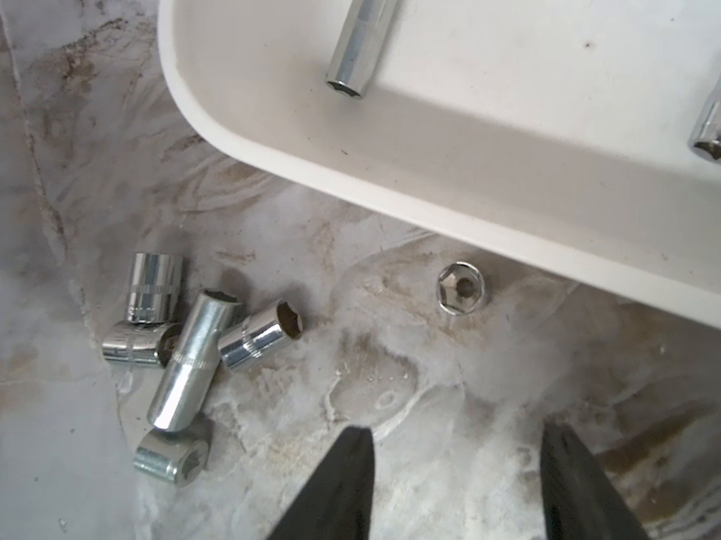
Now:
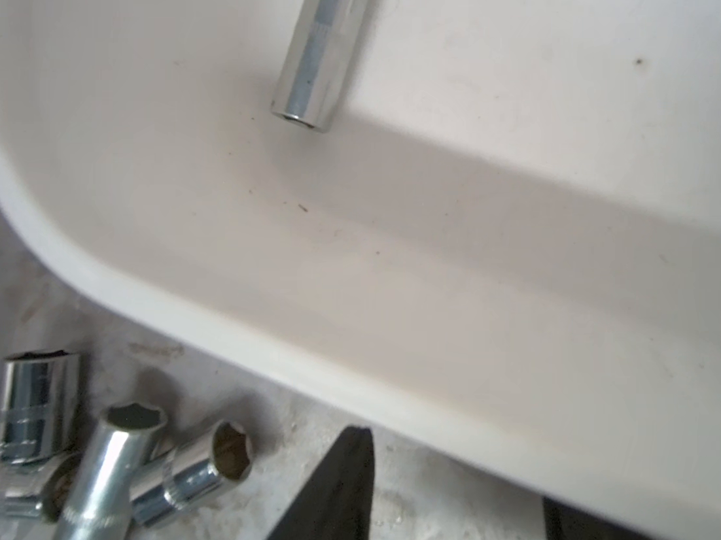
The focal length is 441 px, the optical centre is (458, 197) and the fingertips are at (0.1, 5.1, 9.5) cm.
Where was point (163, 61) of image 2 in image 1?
[259, 42]
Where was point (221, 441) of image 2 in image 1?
[282, 311]
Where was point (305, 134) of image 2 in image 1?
[348, 100]
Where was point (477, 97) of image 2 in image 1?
[471, 73]
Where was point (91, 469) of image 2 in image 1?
[194, 327]
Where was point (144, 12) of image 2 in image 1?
[251, 9]
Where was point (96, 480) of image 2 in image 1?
[197, 334]
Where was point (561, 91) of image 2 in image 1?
[532, 67]
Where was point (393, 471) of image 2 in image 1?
[402, 341]
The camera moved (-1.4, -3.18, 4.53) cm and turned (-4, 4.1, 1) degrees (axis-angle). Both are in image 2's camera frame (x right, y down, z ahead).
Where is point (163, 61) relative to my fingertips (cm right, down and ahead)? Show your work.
Match in image 1: (259, 42)
Lens distortion: small, but non-square pixels can throw off triangulation
Depth: about 10.2 cm
Right of the camera: about -6.8 cm
Down from the camera: about -2.9 cm
Offset = (right, down, depth) - fingertips = (-6.8, -2.9, 10.2) - (0.1, 5.1, 9.5) = (-6.9, -8.0, 0.7) cm
Is that point where the fingertips would close? no
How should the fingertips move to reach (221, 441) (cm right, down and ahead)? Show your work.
Match in image 1: (282, 311)
Lens distortion: small
Without the rotation = (282, 311) rotated by (4, -4.1, -1) degrees = (249, 285)
Disparity in y = 285 - 441 = -156 px
Pixels from centre = 285 - 197 = 88 px
Depth = (focal length * move down - pixels from centre * move ahead) / disparity = (441 * (-3.18) - 88 * 4.53) / (-156) = (-1402.38 - 398.64) / (-156) = -1801.02 / (-156) = 11.5 cm
Right of the camera: about -6.2 cm
Down from the camera: about 5.9 cm
Offset = (right, down, depth) - fingertips = (-6.2, 5.9, 11.5) - (0.1, 5.1, 9.5) = (-6.3, 0.8, 2.0) cm
Is that point where the fingertips would close? no
